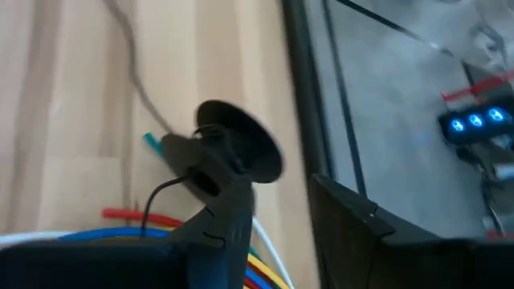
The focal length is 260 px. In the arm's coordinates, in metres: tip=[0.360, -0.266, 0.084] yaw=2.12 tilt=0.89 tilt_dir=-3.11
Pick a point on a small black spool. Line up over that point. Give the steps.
Small black spool: at (229, 151)
Going straight down, the gripper lands at: (203, 210)
Error right in the picture ≈ -0.009 m, ignoring height (the point only appears right of the landing spot because of the viewpoint)
Error up in the picture ≈ 0.024 m
Picture right, in the arm's axes = (cos(yaw), sin(yaw)) = (cos(2.12), sin(2.12)) = (-0.522, 0.853)
Picture up, in the arm's axes = (-sin(yaw), cos(yaw)) = (-0.853, -0.522)
Move = error right * picture right + error up * picture up = -0.009 * (-0.522, 0.853) + 0.024 * (-0.853, -0.522) = (-0.016, -0.020) m
Target = tip + move = (0.360, -0.266) + (-0.016, -0.020) = (0.344, -0.286) m
Length of the move = sqrt((-0.016)^2 + (-0.020)^2) = 0.026 m
Lined up before the move (within 0.02 m)? 0.026 >= 0.02, so no
